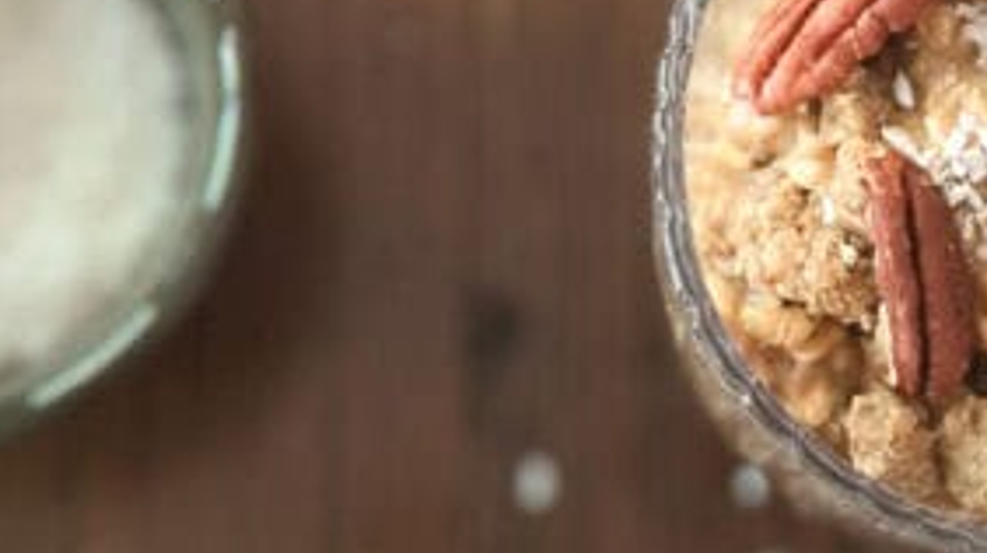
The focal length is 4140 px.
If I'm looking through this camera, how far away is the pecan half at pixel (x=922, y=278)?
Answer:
18.0 inches.
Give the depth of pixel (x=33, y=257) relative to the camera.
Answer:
19.7 inches.
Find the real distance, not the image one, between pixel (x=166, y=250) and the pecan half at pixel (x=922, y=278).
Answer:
3.7 inches.
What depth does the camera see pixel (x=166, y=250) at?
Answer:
19.4 inches.
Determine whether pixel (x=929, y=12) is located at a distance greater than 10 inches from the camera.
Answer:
Yes.
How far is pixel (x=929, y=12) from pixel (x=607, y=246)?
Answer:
2.6 inches.
